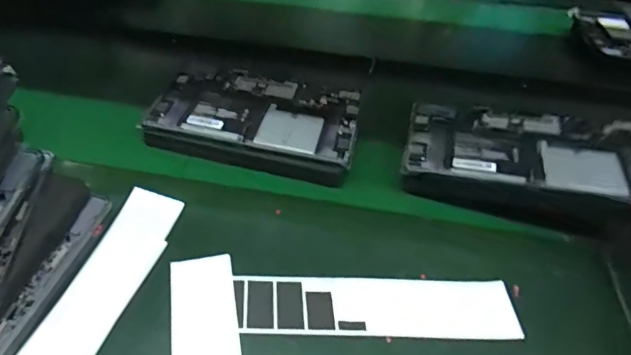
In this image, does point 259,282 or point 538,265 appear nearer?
point 259,282

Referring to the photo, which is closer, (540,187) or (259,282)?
(259,282)

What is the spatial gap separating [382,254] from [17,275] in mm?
334

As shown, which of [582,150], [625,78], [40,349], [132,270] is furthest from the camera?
[625,78]

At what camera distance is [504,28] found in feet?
3.63

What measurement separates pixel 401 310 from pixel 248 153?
9.68 inches

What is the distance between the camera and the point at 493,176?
538 mm

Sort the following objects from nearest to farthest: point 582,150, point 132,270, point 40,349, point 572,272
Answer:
1. point 40,349
2. point 132,270
3. point 572,272
4. point 582,150

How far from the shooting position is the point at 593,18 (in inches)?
36.06

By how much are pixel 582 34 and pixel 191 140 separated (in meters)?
0.67

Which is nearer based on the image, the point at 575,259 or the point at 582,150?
the point at 575,259

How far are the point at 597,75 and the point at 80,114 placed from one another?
2.638 ft

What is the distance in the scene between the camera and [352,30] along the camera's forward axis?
121.5cm

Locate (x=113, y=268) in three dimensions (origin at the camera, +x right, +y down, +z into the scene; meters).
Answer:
(-0.191, 0.086, 0.437)

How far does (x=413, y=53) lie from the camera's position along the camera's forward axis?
3.957ft

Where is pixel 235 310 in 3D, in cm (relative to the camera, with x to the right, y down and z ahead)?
(-7.2, 11.9, 42.5)

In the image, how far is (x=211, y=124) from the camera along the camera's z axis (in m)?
0.59

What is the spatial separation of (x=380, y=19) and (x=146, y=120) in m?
0.78

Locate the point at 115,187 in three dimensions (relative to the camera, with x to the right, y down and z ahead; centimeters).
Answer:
(-21.1, 1.1, 49.0)

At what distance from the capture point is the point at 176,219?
49.0cm

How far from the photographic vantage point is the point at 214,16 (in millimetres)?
1106

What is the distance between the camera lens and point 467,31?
1.15 m

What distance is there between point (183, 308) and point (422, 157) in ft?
1.02
